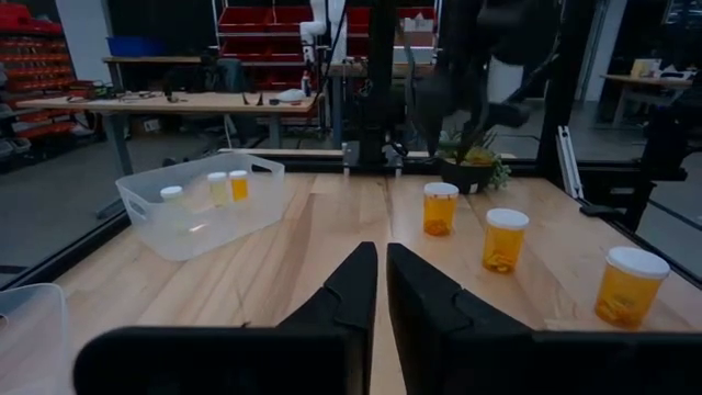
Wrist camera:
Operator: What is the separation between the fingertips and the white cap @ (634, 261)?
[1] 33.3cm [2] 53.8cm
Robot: [1]
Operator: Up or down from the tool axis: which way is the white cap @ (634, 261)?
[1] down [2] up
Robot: [1]
